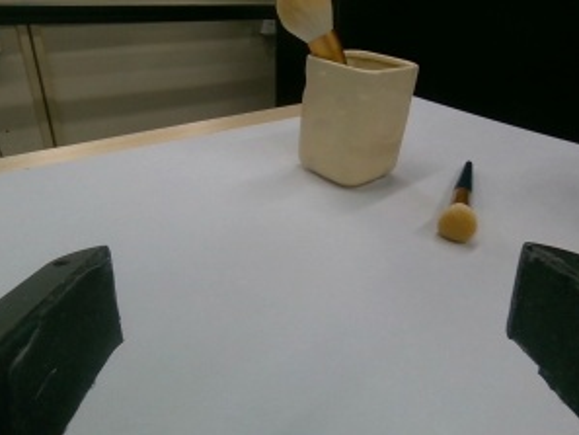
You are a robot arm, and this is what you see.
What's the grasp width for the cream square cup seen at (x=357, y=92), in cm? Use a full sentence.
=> The cream square cup seen at (x=357, y=92) measures 9.6cm across.
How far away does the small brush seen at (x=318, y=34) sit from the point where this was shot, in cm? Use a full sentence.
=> In this image, the depth of the small brush seen at (x=318, y=34) is roughly 35.8cm.
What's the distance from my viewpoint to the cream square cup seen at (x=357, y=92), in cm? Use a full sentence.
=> In camera coordinates, the cream square cup seen at (x=357, y=92) has a depth of 35.2cm.
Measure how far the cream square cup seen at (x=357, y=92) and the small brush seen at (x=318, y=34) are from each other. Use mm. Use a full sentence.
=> The vector from the cream square cup seen at (x=357, y=92) to the small brush seen at (x=318, y=34) has a length of 61mm.
